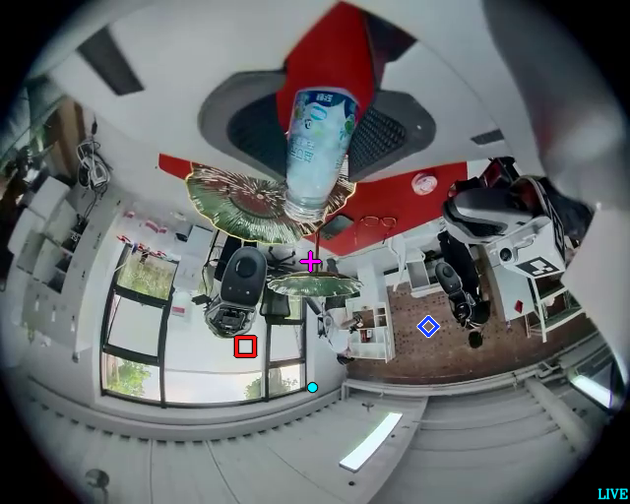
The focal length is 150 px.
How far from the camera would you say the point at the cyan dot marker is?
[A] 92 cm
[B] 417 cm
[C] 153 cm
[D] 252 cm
[D]
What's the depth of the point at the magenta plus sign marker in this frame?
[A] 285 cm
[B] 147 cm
[A]
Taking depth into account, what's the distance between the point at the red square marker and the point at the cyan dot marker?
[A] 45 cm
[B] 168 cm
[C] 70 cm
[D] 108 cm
[B]
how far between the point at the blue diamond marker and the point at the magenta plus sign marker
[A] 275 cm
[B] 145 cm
[A]
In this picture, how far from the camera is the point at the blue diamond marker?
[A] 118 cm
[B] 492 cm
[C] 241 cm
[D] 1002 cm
[C]
